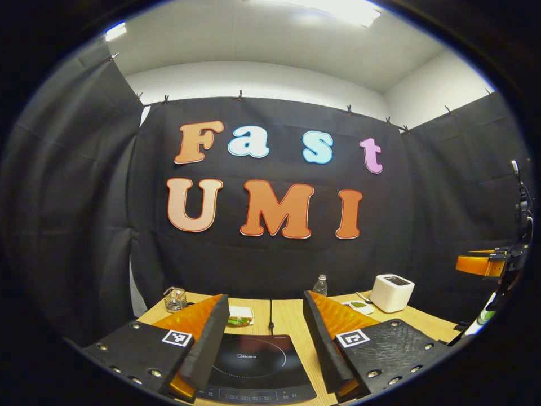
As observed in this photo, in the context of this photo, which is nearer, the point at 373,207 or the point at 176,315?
the point at 176,315

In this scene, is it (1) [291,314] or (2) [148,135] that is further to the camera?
(2) [148,135]

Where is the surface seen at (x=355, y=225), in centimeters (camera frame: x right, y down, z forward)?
(49.8, 14.6, 96.8)

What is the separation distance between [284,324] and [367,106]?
6.691 feet

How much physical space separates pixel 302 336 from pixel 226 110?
136.2 centimetres

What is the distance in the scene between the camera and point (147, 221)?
2.875ft

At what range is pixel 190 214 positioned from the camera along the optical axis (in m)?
0.899

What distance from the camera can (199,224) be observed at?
899mm

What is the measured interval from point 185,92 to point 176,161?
0.815 metres

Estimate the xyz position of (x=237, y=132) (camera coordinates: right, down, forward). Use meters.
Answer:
(-0.184, -0.458, 0.943)

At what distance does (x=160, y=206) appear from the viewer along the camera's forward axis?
885 millimetres

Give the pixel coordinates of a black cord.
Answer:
(271,323)

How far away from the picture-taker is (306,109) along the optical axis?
1007 millimetres

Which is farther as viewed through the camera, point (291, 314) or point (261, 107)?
point (261, 107)

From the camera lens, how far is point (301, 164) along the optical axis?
3.175 feet

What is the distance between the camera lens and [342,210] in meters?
0.964

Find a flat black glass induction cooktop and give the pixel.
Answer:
(255, 367)

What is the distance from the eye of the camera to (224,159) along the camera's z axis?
0.935m

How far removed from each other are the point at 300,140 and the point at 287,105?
0.302m
